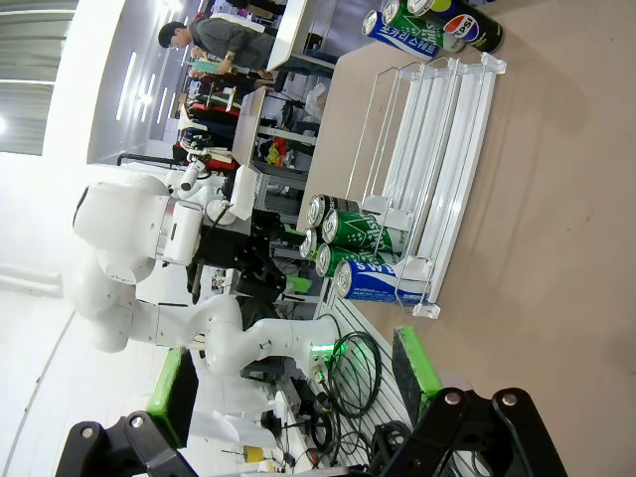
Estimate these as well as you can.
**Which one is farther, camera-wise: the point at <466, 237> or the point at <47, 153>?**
point at <47, 153>

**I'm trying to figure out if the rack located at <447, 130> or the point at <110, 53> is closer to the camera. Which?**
rack located at <447, 130>

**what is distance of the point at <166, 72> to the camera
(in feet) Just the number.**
17.4

